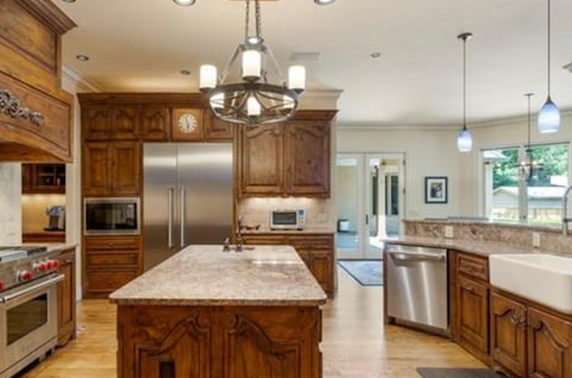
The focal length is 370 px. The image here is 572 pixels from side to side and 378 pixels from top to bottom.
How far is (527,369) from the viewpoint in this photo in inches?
104

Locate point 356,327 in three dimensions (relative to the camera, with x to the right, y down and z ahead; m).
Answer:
(0.73, 1.47, 3.98)

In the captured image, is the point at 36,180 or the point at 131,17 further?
the point at 36,180

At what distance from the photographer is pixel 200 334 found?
1.76 m

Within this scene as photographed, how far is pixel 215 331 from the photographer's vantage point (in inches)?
69.6

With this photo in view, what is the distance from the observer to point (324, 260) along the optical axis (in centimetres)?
507

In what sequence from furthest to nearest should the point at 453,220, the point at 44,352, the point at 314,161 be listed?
the point at 314,161
the point at 453,220
the point at 44,352

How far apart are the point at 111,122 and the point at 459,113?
605 cm

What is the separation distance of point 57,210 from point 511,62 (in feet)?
21.3

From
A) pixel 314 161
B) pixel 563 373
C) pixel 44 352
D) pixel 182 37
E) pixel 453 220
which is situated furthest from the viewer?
pixel 314 161

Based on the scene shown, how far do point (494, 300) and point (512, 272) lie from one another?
0.38m

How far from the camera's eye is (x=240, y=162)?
16.9 ft

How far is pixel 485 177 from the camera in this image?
26.5 feet

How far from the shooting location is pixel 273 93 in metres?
2.26

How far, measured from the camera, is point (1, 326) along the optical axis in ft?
7.67

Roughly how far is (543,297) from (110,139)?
4.82 meters

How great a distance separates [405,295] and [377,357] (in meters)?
0.91

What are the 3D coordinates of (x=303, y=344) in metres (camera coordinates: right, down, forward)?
(0.08, 0.75, 1.78)

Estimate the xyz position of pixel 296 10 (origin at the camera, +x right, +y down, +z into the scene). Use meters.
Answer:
(0.07, -1.47, 3.12)

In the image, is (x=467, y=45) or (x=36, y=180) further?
(x=36, y=180)

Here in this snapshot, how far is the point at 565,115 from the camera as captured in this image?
7053 millimetres

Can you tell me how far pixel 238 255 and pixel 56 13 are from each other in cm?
244
